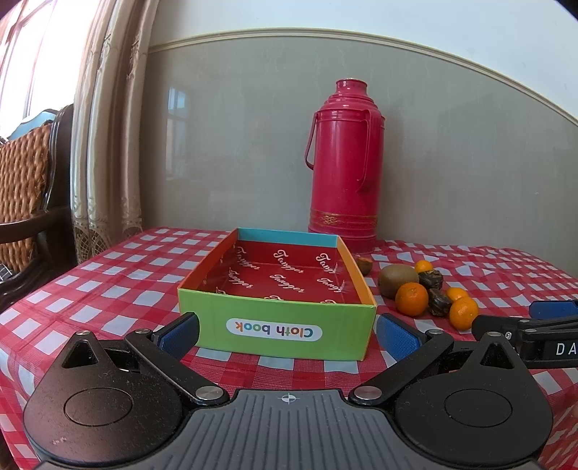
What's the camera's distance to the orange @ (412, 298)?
291 mm
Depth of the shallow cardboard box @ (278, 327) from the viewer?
212 mm
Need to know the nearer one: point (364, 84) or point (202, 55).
point (364, 84)
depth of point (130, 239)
529 mm
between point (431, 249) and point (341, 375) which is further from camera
point (431, 249)
